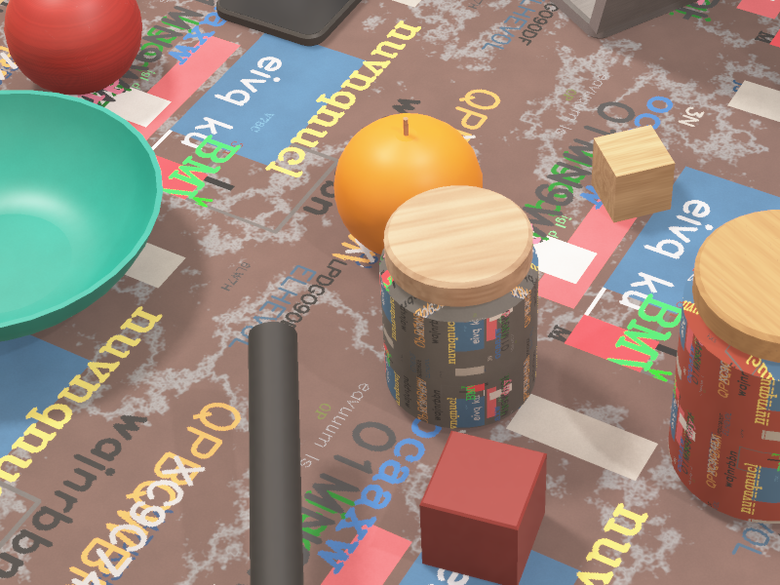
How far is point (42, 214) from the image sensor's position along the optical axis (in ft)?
3.206

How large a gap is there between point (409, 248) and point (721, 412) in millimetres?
153

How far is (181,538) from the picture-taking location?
82.8 cm

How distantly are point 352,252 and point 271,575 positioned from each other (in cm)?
24.8

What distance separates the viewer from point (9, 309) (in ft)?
3.046

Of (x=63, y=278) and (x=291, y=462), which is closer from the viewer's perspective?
(x=291, y=462)

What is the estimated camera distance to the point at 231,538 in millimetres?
827

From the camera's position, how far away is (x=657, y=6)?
1.071 m

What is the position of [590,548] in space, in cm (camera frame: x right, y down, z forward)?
(8.8, 11.3, 81.5)

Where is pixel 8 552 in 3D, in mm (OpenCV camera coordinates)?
(-170, 116, 827)

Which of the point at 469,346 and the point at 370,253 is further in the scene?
the point at 370,253

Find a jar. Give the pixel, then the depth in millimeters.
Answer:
(459, 306), 808 millimeters

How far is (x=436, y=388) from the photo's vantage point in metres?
0.842

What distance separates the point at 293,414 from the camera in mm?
794

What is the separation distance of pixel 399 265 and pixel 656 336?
162 mm

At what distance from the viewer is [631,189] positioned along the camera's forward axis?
0.948 meters

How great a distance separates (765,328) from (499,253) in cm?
12.7

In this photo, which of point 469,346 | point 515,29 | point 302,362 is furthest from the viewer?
point 515,29
